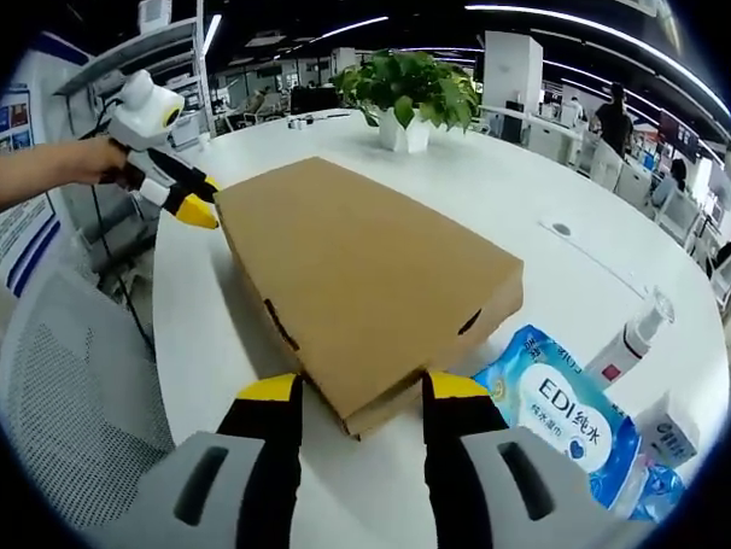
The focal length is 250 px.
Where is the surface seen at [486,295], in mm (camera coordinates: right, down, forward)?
(68, 12, 131)

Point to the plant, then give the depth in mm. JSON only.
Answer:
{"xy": [410, 93], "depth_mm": 475}

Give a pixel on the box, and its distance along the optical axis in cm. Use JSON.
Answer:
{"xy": [360, 269], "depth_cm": 14.9}

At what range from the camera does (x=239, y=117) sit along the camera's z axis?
399.8 centimetres

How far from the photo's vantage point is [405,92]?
474 mm

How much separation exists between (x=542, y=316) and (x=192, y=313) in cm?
39.3

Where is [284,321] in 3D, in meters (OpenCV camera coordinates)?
(-0.041, 0.024, 0.124)

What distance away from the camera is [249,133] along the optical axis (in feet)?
3.523

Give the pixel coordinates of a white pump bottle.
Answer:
(631, 336)

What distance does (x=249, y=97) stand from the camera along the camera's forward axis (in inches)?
166.23

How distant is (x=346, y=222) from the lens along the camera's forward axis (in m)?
0.185

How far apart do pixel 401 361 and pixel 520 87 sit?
5.650 meters

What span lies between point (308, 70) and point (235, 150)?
621.4 centimetres

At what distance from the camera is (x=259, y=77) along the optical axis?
4.429m

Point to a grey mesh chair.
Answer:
(77, 390)

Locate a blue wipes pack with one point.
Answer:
(557, 420)

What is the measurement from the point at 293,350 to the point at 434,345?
66 millimetres

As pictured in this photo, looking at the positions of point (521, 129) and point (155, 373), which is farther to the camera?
point (521, 129)

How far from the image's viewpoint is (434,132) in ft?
2.773

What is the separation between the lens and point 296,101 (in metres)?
2.325

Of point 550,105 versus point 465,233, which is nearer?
point 465,233

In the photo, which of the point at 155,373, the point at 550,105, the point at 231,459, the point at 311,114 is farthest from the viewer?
the point at 550,105
